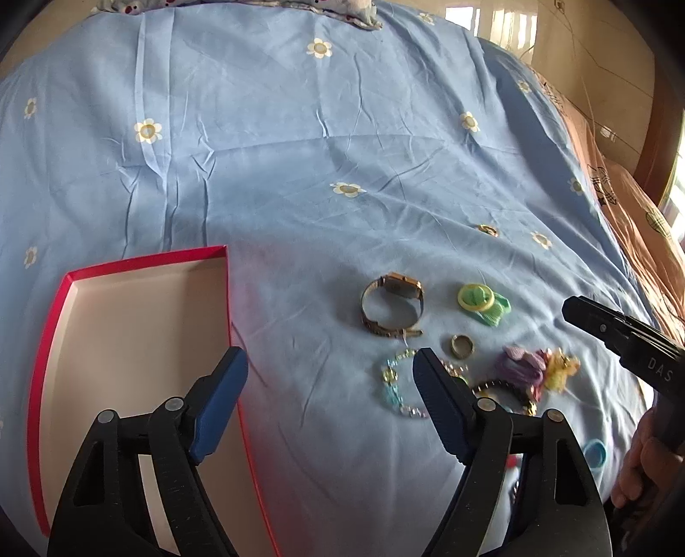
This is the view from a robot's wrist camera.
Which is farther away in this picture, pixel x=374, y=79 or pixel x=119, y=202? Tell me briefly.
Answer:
Pixel x=374, y=79 sits farther back.
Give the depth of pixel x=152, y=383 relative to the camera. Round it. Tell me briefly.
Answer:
About 0.17 m.
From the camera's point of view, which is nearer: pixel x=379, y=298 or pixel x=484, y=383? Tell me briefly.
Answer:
Pixel x=484, y=383 sits closer.
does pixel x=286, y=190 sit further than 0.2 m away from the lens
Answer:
yes
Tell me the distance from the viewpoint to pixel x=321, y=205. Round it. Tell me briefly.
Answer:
Depth: 0.32 m.
